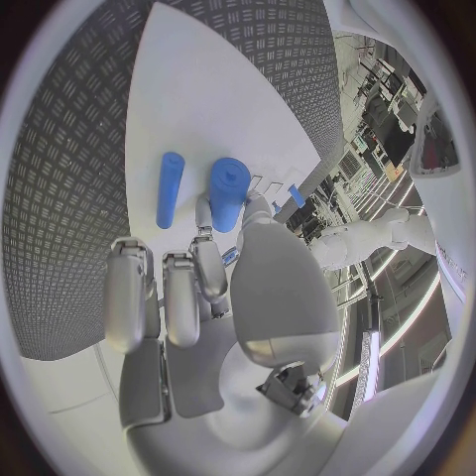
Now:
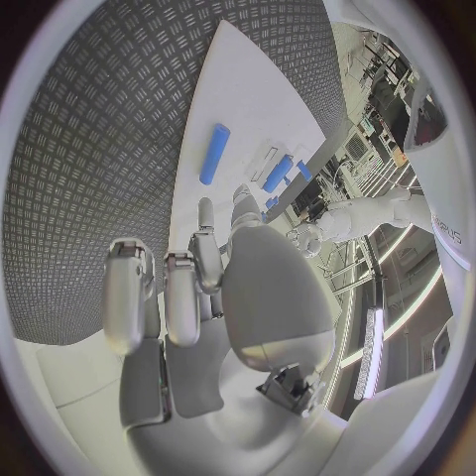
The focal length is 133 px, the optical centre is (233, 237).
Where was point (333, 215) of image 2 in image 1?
[328, 243]
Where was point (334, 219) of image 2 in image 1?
[329, 248]
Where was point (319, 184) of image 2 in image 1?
[313, 202]
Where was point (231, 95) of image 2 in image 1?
[189, 114]
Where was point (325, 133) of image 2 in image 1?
[321, 154]
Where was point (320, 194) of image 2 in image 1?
[314, 212]
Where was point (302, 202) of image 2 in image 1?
[296, 220]
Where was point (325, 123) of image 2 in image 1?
[321, 143]
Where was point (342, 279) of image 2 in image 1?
[336, 296]
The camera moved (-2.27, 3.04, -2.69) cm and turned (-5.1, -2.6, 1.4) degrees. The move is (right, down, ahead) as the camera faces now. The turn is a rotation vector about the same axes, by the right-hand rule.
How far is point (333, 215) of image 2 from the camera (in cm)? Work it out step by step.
Same point in image 1: (328, 243)
Lens distortion: too large to triangulate
Depth by eye ≈ 35.5 cm
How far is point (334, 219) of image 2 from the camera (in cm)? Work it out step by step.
Same point in image 1: (329, 248)
Lens distortion: too large to triangulate
Depth by eye ≈ 35.1 cm
